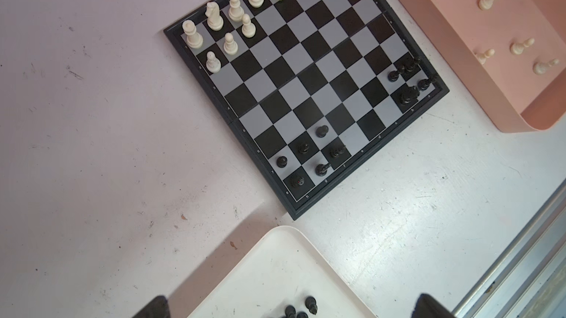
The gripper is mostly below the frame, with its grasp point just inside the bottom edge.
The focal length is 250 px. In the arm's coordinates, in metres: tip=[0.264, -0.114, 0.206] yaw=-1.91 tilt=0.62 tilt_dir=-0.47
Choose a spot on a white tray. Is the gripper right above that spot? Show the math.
White tray: pixel (270, 260)
Going straight down, the gripper lands at: (270, 244)
Offset right in the image ~ 0.000 m
Offset up in the image ~ -0.017 m
Image right, in the arm's axes = (cos(yaw), sin(yaw)) = (cos(-1.91), sin(-1.91)) = (-0.333, -0.943)
Image up, in the arm's axes = (-sin(yaw), cos(yaw)) = (0.943, -0.333)
Move = offset right * image right + offset up * image up = 0.000 * (-0.333, -0.943) + (-0.017) * (0.943, -0.333) = (-0.016, 0.006) m
Target = tip + move = (0.264, -0.114) + (-0.016, 0.006) = (0.248, -0.108) m
Length of the move = sqrt((-0.016)**2 + 0.006**2) = 0.017 m
Lined up (within 0.02 m)? 0.017 < 0.02, so yes
